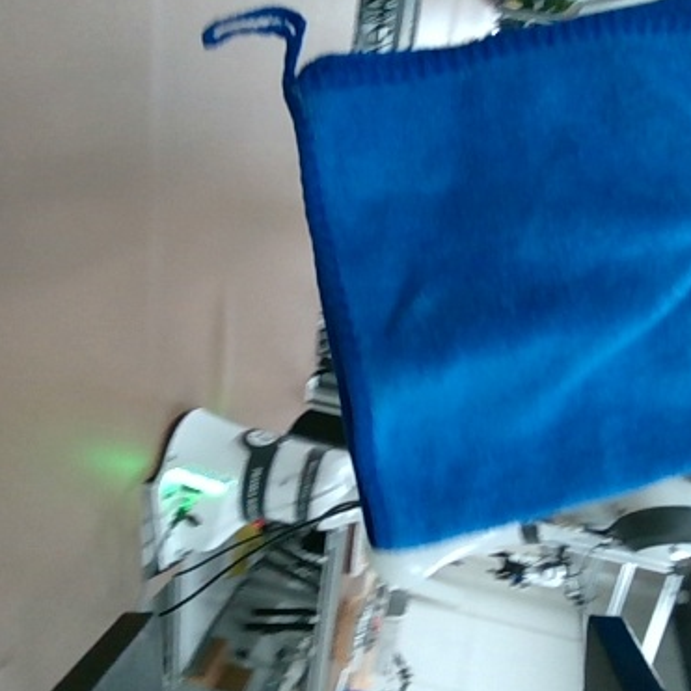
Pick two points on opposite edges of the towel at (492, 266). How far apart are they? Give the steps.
Physical size ≈ 14.4 cm
Edges: (480, 41), (506, 521)
Apparent size = √((506 - 480)² + (521 - 41)²) = 481 px
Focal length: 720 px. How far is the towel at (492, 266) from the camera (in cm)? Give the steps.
Distance from the camera = focal length · physical size / apparent size = 720 · 14.4 / 481 = 21.6 cm
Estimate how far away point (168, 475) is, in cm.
99.4
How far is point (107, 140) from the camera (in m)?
0.694
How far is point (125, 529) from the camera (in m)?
0.899
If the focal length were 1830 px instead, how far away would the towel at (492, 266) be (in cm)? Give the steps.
Distance from the camera = focal length · physical size / apparent size = 1830 · 14.4 / 481 = 54.8 cm
